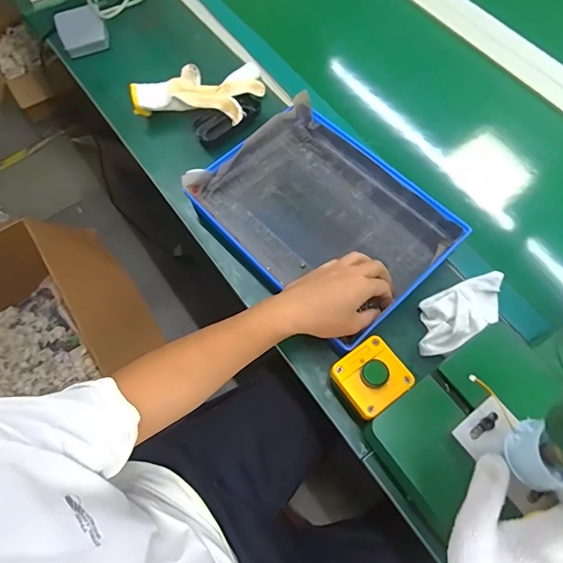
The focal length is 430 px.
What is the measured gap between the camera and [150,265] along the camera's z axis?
1519mm

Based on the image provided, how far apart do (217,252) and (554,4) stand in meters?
1.249

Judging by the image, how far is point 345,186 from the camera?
630mm

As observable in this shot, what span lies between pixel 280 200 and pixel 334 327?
22.7 centimetres

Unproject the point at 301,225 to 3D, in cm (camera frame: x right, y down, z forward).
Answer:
(2.8, -7.9, 60.4)

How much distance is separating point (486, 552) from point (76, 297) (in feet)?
3.904

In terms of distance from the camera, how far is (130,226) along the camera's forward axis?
1515 millimetres

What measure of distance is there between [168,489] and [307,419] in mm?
210

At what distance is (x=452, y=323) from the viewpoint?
526mm

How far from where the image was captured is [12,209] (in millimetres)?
1564

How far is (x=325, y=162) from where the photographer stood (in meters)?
0.642

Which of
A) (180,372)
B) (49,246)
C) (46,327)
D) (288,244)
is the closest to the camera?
(180,372)

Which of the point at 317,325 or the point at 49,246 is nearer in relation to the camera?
the point at 317,325

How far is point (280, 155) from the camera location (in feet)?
2.147

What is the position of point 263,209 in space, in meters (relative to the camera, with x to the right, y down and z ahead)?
(-0.026, -0.103, 0.613)

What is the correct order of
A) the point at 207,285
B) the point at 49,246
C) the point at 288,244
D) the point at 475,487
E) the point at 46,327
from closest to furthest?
1. the point at 475,487
2. the point at 288,244
3. the point at 49,246
4. the point at 46,327
5. the point at 207,285

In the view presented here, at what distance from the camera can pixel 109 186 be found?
1467 millimetres

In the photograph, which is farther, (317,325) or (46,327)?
(46,327)

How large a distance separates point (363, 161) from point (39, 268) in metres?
0.998

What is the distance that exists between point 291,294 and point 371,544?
1.386ft

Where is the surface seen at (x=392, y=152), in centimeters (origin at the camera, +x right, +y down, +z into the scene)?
(17.7, -20.5, 68.0)

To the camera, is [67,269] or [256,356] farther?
[67,269]

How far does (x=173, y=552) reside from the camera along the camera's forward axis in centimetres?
46.4
